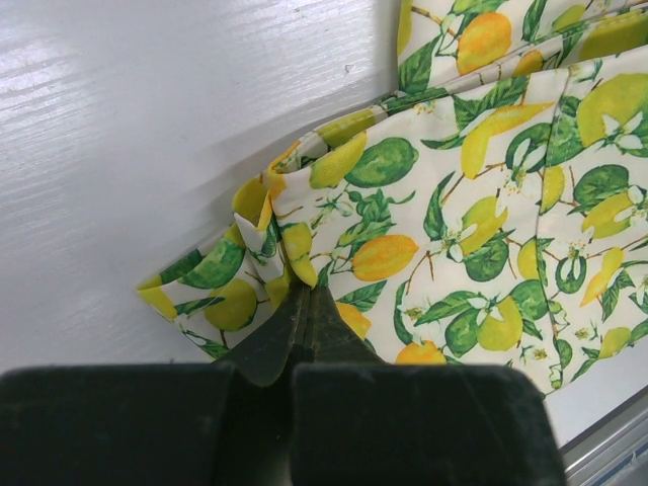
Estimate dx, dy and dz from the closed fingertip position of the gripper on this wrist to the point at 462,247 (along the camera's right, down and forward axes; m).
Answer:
(0.062, -0.017, 0.016)

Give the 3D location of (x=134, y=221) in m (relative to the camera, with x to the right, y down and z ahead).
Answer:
(-0.055, -0.008, 0.113)

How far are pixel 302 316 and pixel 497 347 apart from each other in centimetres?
13.3

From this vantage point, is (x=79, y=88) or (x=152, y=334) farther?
(x=152, y=334)

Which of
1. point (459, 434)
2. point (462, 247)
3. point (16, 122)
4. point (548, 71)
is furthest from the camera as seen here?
point (462, 247)

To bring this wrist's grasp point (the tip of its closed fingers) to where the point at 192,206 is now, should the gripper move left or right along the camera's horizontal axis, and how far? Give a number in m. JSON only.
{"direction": "left", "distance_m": 0.034}

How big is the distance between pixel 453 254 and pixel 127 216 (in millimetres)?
123

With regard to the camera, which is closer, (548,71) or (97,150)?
(97,150)

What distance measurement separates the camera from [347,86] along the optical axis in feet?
0.405

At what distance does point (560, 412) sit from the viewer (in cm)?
27.4

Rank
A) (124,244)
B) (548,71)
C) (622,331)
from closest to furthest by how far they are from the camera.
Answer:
(124,244)
(548,71)
(622,331)

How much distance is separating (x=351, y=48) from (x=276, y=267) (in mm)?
73

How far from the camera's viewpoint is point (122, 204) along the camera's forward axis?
0.362 feet

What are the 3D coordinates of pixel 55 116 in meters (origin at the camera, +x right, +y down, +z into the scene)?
(-0.067, -0.033, 0.097)

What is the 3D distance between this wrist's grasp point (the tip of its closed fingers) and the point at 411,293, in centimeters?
4.4

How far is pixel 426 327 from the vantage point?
0.177 m

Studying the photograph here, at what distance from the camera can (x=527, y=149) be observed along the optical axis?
6.03 inches

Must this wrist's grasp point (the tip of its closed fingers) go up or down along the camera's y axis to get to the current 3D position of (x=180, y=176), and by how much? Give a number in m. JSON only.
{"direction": "up", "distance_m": 0.037}

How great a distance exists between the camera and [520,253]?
7.09 inches

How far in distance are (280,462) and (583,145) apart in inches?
6.51

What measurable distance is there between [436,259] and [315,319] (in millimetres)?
77

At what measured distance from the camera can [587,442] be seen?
0.314 m

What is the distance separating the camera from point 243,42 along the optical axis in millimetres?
107

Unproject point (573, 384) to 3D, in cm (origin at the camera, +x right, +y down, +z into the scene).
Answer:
(16.6, 9.1, 26.4)

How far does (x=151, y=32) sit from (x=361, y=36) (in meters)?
0.059

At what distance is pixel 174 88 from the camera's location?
0.344 feet
